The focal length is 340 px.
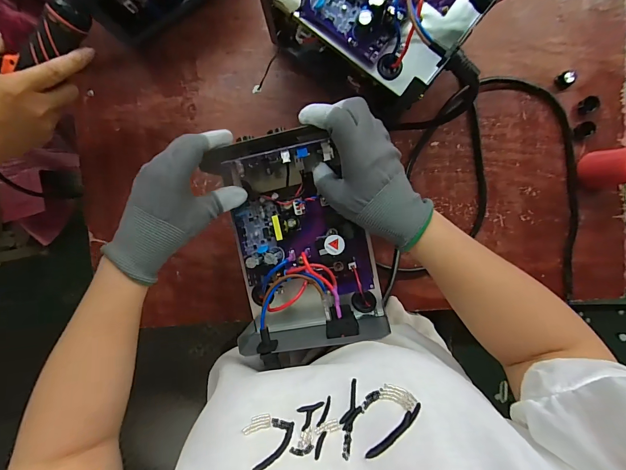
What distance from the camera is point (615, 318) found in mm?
621

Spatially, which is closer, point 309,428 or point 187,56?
point 309,428

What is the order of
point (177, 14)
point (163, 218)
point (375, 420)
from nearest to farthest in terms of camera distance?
1. point (375, 420)
2. point (163, 218)
3. point (177, 14)

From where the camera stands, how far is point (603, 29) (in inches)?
18.80

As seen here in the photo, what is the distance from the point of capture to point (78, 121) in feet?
1.645

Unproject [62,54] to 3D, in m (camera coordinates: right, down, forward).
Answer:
(-0.281, -0.201, 0.361)

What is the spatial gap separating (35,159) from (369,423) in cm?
71.0

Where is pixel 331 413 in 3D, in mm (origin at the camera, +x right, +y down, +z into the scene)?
(12, 124, 233)

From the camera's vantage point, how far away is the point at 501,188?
0.496 metres

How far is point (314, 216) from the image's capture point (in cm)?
36.3

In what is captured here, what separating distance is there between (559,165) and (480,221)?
127 mm

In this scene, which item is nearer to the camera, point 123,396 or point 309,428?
point 309,428

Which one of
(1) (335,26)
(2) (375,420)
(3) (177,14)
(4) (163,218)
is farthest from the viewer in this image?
(3) (177,14)

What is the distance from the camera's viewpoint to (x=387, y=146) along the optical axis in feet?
1.026

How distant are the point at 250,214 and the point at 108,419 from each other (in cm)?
23.5

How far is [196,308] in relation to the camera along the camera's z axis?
20.93 inches

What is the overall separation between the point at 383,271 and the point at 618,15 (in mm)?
457

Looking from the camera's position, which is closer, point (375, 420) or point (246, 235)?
point (375, 420)

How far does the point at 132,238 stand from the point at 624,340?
2.622ft

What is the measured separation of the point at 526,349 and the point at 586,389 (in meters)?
0.116

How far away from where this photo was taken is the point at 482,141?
1.618 feet

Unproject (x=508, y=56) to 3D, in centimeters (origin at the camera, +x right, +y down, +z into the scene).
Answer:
(26.9, -24.6, 48.5)

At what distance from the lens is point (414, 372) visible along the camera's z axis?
0.247m
